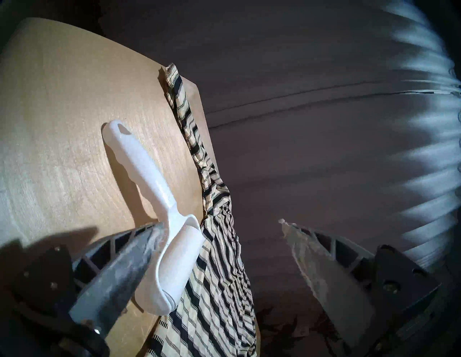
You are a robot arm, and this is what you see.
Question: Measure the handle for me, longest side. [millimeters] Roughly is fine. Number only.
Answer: 101

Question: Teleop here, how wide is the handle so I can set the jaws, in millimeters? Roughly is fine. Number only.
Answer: 27

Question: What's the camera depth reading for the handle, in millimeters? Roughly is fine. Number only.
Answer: 157

